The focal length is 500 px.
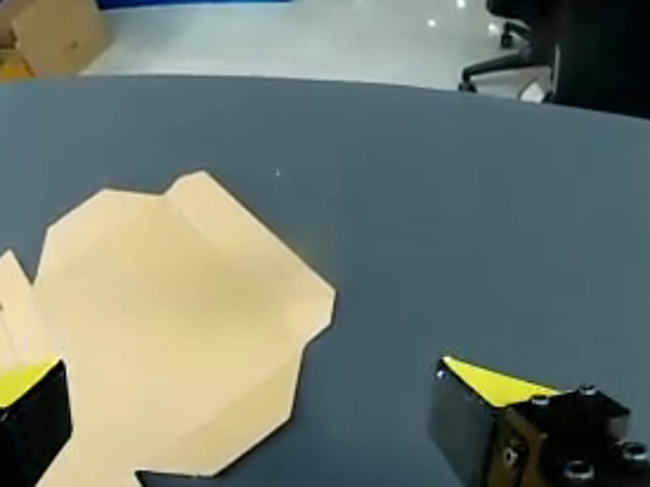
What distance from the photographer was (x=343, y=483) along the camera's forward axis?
0.901 feet

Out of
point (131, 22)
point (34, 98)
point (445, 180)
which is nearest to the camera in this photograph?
point (445, 180)

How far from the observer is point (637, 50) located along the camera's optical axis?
83.5 centimetres

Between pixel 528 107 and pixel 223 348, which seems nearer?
pixel 223 348

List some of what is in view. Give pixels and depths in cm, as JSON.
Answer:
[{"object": "box", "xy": [135, 341], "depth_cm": 33.9}]

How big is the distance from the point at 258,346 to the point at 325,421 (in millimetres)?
70

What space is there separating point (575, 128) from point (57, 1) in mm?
2047

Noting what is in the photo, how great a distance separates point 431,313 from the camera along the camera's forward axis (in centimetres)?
33.6

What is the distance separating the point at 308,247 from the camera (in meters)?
0.378

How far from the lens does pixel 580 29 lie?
2.976 ft

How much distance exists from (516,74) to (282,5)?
3.596 feet

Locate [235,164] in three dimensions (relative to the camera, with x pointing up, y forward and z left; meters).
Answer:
(0.071, 0.438, 0.080)

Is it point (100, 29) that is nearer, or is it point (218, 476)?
point (218, 476)

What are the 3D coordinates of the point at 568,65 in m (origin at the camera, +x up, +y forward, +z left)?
(0.384, 0.983, -0.565)

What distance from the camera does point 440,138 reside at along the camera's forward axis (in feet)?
1.421

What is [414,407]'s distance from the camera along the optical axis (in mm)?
298

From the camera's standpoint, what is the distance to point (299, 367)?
0.321 metres

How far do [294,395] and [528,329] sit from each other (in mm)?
163
